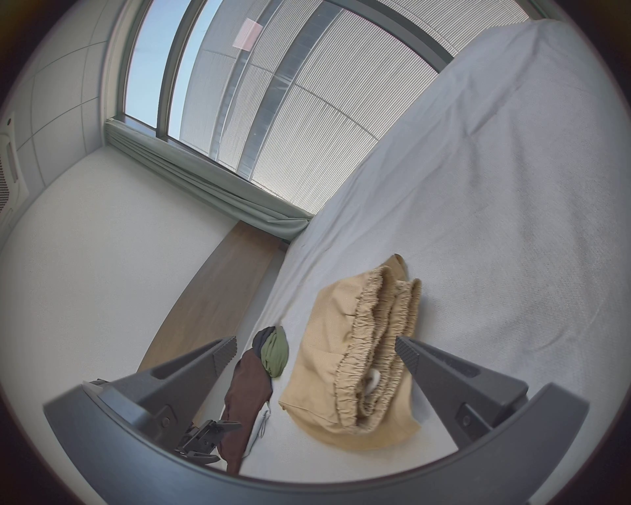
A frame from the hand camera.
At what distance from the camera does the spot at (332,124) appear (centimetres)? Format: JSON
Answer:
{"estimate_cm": 84.8}
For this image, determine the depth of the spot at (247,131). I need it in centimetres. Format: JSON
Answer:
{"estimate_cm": 94.3}
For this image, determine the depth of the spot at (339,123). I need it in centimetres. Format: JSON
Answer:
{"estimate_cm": 83.9}
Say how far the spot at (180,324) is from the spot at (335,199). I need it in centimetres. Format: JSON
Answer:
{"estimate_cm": 110.0}
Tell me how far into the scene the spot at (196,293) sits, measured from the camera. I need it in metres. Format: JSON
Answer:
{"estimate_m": 0.882}
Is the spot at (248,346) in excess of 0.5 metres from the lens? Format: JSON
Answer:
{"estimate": true}
